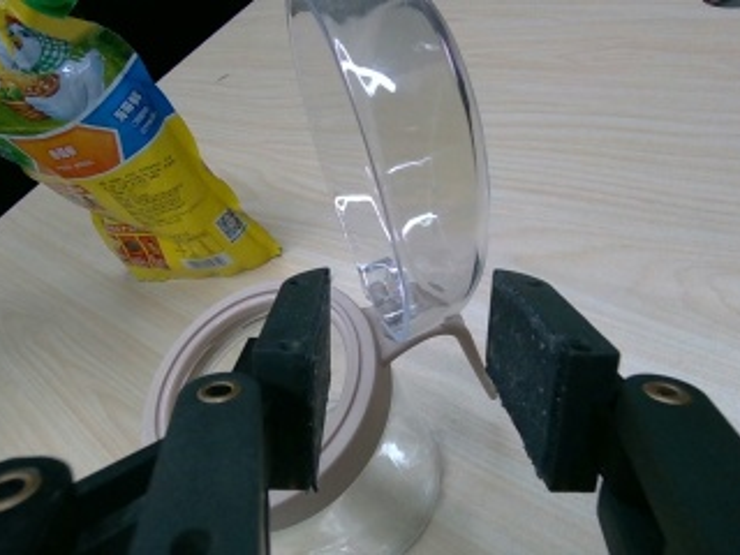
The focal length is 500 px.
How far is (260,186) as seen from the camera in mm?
387

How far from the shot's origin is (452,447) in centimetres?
21.8

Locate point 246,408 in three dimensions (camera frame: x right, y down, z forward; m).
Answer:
(-0.017, 0.018, 0.068)

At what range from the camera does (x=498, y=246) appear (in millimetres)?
278

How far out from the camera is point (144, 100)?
0.782 feet

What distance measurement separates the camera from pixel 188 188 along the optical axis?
0.894 ft

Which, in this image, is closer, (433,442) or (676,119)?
(433,442)

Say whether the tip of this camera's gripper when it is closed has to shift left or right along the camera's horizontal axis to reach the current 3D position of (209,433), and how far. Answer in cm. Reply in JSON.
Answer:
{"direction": "left", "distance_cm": 2.8}

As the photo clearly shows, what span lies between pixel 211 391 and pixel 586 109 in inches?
12.78

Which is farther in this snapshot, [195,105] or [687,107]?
[195,105]

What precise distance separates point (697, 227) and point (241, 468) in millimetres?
261

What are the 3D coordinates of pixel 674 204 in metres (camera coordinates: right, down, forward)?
(0.156, -0.037, 0.258)

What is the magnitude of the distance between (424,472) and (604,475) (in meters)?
0.152

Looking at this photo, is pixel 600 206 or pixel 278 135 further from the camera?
pixel 278 135

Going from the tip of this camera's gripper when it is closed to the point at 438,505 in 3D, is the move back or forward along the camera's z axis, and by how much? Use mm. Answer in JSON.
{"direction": "forward", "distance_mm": 93}

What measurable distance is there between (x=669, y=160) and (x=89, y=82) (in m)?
0.299

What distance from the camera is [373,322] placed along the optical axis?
158mm

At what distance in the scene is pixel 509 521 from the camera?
7.61 inches

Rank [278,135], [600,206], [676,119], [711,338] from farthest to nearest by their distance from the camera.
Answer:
[278,135], [676,119], [600,206], [711,338]

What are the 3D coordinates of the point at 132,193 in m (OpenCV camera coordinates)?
(-0.128, -0.046, 0.269)

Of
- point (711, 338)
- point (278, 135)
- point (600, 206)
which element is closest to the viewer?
point (711, 338)

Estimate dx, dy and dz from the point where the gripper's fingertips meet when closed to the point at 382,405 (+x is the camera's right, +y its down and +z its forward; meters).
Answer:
(-0.004, 0.031, 0.034)

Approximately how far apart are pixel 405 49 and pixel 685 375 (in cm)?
19.2

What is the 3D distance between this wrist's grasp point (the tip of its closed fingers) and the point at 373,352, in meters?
0.040

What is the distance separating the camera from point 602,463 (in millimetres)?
74

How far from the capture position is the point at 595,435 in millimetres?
74

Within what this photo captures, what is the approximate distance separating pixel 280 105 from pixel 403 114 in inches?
16.01
